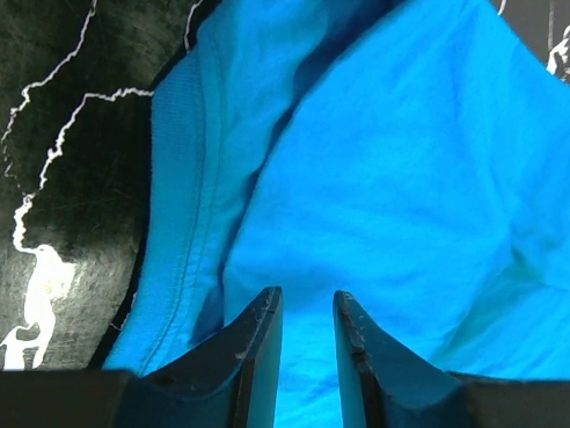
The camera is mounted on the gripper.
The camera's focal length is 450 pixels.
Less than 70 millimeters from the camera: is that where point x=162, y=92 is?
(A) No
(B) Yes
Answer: A
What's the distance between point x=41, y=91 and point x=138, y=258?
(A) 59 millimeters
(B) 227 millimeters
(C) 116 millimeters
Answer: A
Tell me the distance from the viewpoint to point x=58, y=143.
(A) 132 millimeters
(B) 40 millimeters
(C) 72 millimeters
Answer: A
